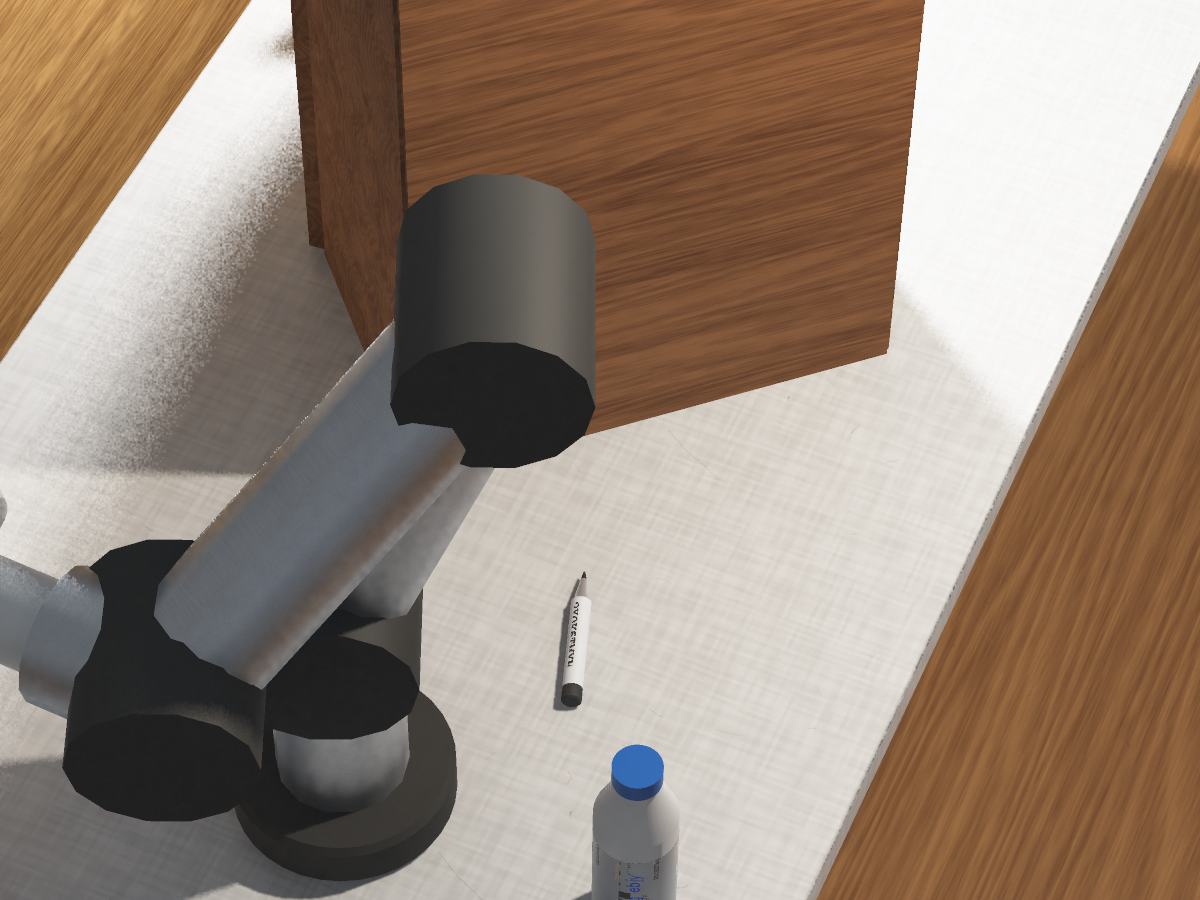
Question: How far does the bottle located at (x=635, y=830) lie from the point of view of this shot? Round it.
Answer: ~7 feet

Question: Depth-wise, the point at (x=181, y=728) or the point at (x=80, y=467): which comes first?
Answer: the point at (x=181, y=728)

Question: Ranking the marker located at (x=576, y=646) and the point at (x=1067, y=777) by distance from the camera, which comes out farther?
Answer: the point at (x=1067, y=777)

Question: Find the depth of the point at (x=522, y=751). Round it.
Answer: ~8 feet

